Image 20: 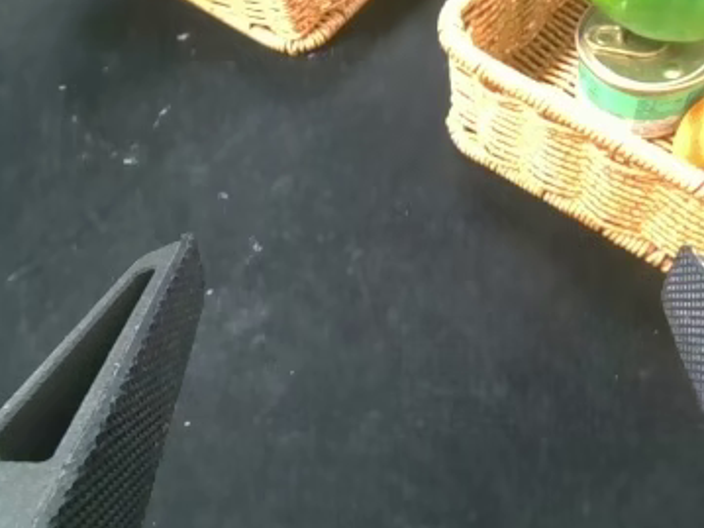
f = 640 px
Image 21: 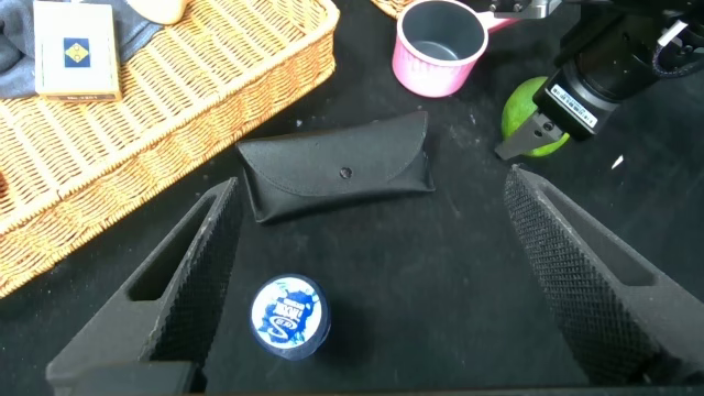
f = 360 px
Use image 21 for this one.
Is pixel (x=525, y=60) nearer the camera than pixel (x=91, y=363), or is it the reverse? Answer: pixel (x=91, y=363)
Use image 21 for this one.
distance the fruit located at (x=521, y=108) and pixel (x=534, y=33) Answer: 16.7 cm
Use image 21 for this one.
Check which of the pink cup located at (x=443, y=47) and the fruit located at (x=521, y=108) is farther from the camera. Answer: the pink cup
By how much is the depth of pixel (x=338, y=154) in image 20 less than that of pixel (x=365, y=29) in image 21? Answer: 7.0 cm
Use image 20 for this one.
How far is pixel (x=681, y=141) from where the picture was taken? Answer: 27.8 cm
